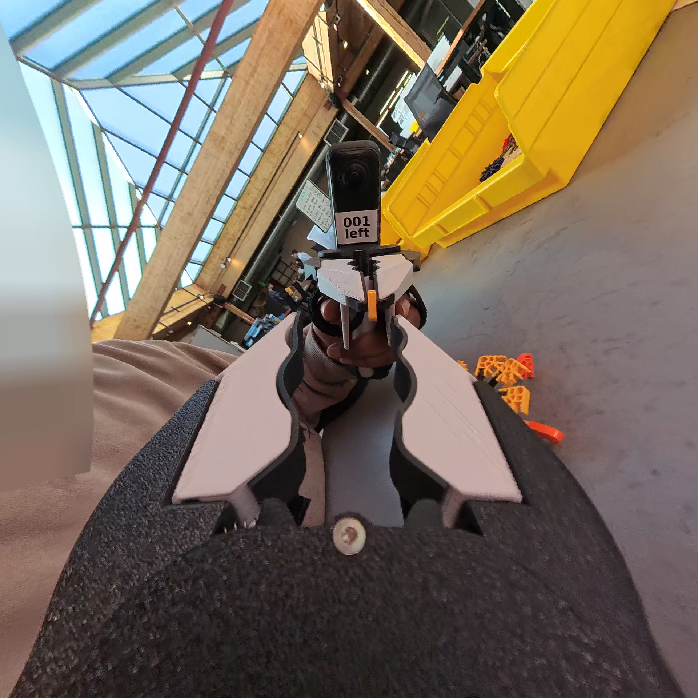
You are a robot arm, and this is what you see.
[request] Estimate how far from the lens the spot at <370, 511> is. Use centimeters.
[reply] 22.5 cm.
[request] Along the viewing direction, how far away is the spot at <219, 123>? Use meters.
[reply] 4.336 m.
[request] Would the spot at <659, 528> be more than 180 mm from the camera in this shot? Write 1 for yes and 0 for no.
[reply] 0
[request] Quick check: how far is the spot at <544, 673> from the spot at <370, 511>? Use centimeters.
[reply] 20.5 cm.
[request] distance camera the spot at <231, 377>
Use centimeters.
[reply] 9.5 cm.
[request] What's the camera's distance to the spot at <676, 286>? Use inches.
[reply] 5.3 in.
